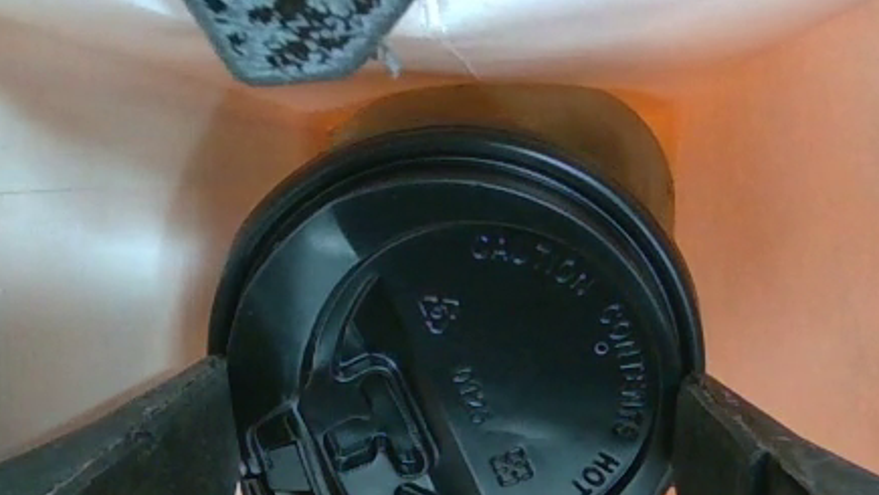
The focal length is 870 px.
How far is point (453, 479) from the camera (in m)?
0.14
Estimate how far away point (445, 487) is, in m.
0.14
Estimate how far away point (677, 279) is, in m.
0.13
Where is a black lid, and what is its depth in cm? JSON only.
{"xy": [453, 332], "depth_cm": 13.8}
